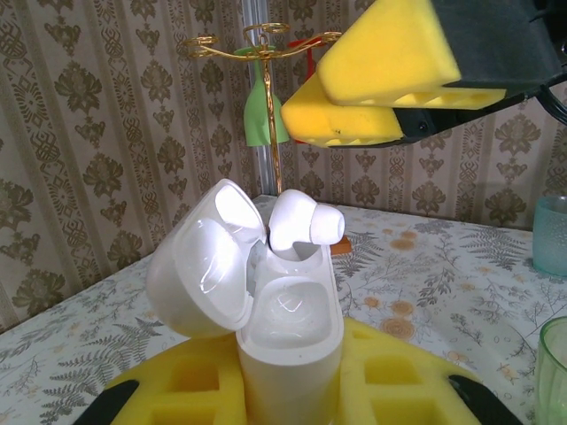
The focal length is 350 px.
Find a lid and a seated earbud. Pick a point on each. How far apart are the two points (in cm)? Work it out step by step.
Lid: at (196, 281), depth: about 5.8 cm
Seated earbud: at (298, 220), depth: about 9.6 cm
Offset across the image: about 2.1 cm
Depth offset = 9.6 - 5.8 = 3.8 cm
Distance = sqrt(offset across the image^2 + depth offset^2) = sqrt(2.1^2 + 3.8^2) = 4.3 cm
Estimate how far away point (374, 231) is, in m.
0.651
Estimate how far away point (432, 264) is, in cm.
52.9
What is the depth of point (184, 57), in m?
0.659
